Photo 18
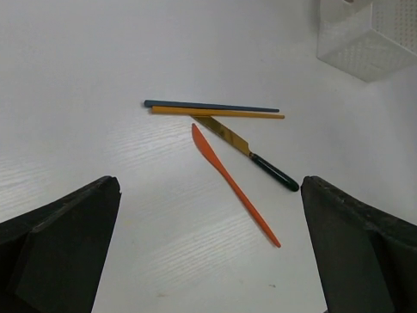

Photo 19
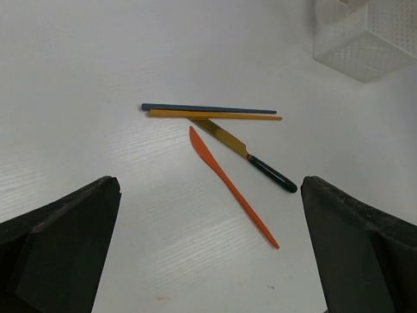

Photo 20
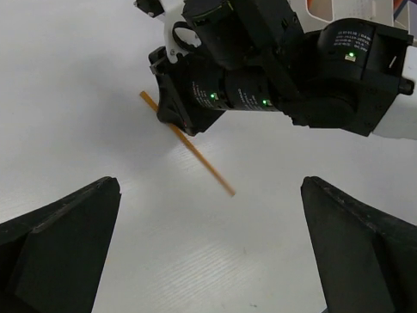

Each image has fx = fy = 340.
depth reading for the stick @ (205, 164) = 18.2 in
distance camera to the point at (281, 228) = 19.3 in
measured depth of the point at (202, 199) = 17.7 in
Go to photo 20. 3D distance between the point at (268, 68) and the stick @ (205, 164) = 9.1 in
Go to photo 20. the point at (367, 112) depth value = 9.6 in
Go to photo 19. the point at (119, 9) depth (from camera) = 15.2 in
